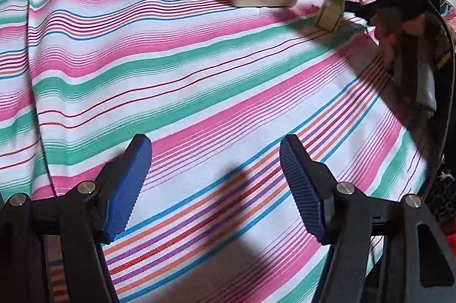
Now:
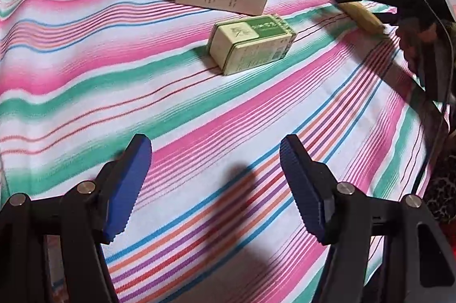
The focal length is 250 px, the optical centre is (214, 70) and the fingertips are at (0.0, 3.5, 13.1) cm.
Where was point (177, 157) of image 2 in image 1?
[203, 135]
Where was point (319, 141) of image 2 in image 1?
[319, 140]
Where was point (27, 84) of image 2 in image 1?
[64, 66]
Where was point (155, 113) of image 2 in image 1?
[185, 96]
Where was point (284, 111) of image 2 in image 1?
[298, 101]
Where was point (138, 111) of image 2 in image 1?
[169, 93]
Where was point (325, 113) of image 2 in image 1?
[326, 114]
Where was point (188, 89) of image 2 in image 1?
[215, 76]
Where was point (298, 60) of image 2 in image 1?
[313, 57]
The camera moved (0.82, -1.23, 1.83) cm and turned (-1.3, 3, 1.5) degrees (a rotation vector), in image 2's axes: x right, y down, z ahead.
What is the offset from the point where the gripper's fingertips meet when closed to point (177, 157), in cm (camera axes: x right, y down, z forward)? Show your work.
Match in image 1: (203, 135)
Lens distortion: too large to triangulate
Depth by eye ≈ 13.4 cm
Right of the camera ≈ -2.1 cm
Down from the camera ≈ 4.9 cm
Offset = (right, down, depth) - fingertips = (-2.1, 4.9, 13.4) - (0.0, 3.5, 13.1) = (-2.1, 1.4, 0.3) cm
Between the fingers? maybe
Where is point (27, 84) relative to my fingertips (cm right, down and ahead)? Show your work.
Match in image 1: (64, 66)
Lens distortion: too large to triangulate
Depth by eye ≈ 12.6 cm
Right of the camera ≈ -11.9 cm
Down from the camera ≈ 0.9 cm
Offset = (right, down, depth) - fingertips = (-11.9, 0.9, 12.6) - (0.0, 3.5, 13.1) = (-11.9, -2.6, -0.5) cm
Between the fingers? no
